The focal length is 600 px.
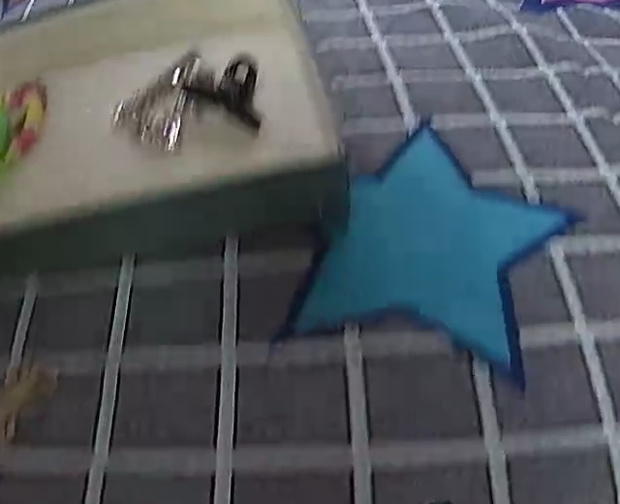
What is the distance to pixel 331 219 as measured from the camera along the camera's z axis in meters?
0.235

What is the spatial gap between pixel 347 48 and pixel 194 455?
0.239 meters

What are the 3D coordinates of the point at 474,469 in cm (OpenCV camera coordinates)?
(5.3, 6.4, 17.1)

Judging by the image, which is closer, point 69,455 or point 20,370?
point 69,455

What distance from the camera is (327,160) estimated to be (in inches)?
8.37

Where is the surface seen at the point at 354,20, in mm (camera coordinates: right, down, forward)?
(33, -140, 347)

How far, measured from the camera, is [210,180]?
0.692 ft

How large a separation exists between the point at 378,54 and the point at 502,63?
0.227ft

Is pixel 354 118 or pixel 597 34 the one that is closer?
pixel 354 118

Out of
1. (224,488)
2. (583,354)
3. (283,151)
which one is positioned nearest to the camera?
(224,488)

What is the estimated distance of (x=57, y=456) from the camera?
7.13 inches

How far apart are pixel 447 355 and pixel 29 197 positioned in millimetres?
204

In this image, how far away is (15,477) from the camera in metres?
0.176

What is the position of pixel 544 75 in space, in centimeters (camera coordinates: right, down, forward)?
(13.1, -9.7, 29.8)

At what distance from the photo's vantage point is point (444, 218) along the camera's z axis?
0.237 meters

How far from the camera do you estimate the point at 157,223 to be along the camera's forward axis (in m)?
0.221

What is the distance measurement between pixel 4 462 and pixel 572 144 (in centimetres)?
27.7

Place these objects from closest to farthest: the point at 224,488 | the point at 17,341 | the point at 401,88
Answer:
the point at 224,488, the point at 17,341, the point at 401,88

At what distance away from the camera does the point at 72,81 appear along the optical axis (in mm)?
333

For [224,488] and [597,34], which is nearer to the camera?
[224,488]

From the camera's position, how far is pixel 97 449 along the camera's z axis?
0.598 feet

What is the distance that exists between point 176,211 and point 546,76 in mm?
214

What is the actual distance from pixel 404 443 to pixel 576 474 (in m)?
0.059
